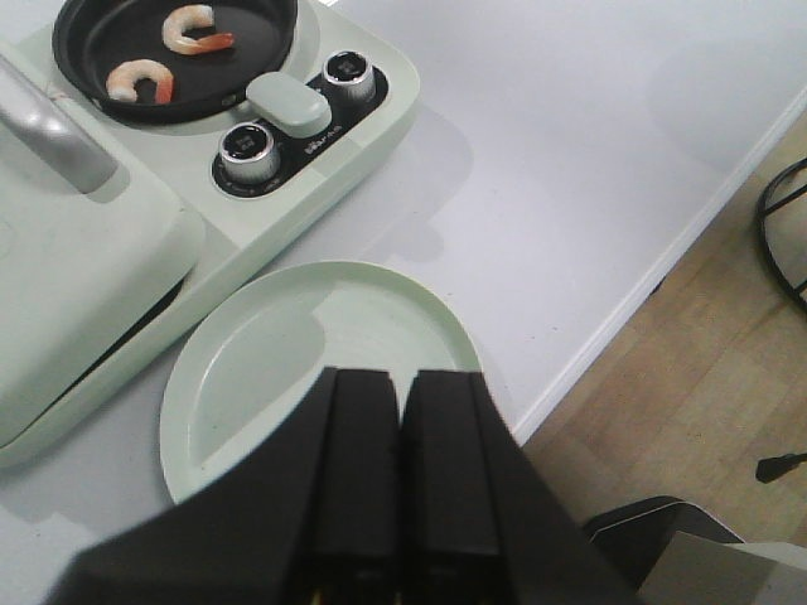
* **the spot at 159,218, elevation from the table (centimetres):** 11
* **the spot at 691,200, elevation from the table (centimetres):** 0
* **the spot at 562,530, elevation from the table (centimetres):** 28
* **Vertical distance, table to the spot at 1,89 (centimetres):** 15
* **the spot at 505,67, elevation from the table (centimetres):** 0
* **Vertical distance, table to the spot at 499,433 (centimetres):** 26
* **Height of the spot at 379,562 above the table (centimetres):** 28
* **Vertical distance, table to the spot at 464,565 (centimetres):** 28
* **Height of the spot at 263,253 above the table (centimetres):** 4
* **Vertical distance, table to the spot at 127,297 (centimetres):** 9
